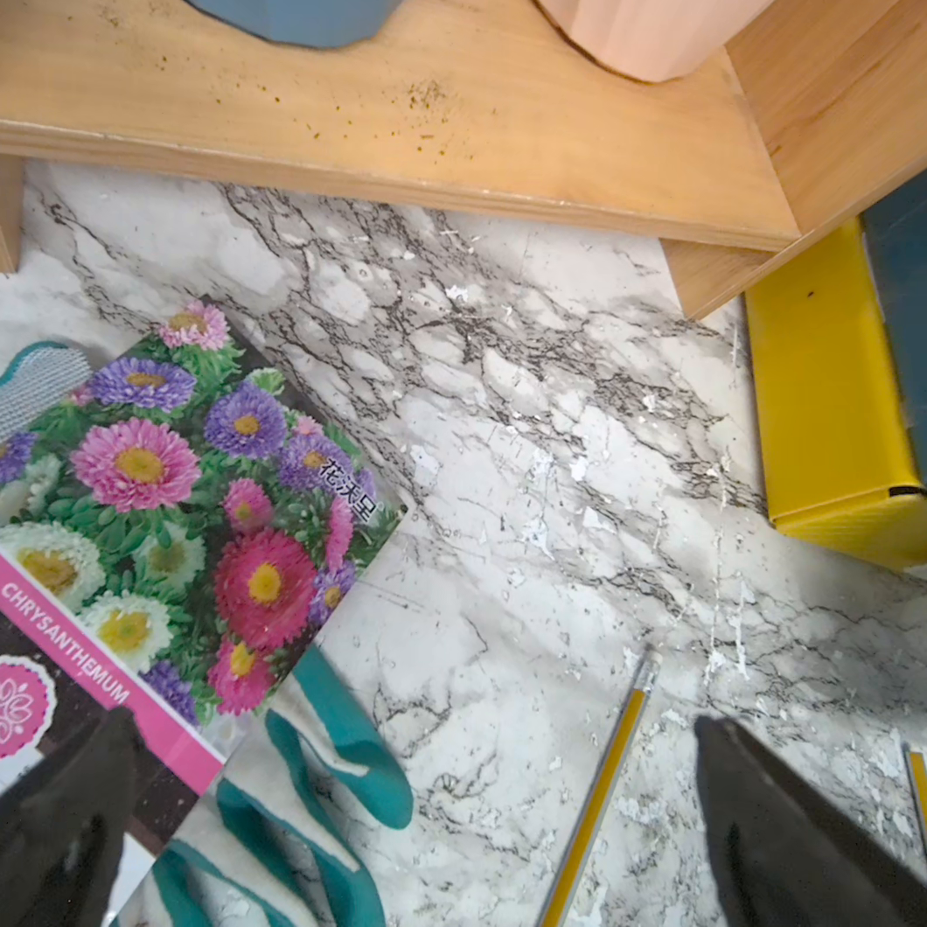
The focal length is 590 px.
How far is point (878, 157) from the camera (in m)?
0.259
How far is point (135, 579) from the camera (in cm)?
18.0
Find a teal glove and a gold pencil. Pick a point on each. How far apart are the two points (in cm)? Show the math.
Teal glove: at (224, 841), depth ≈ 16.5 cm
Gold pencil: at (603, 786), depth ≈ 23.3 cm
Offset across the image ≈ 13.1 cm
Depth offset = 23.3 - 16.5 = 6.8 cm
Straight-line distance = sqrt(offset across the image^2 + depth offset^2) = sqrt(13.1^2 + 6.8^2) = 14.8 cm
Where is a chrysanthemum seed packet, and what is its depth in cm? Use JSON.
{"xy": [131, 564], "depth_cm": 18.0}
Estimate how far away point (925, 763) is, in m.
0.298
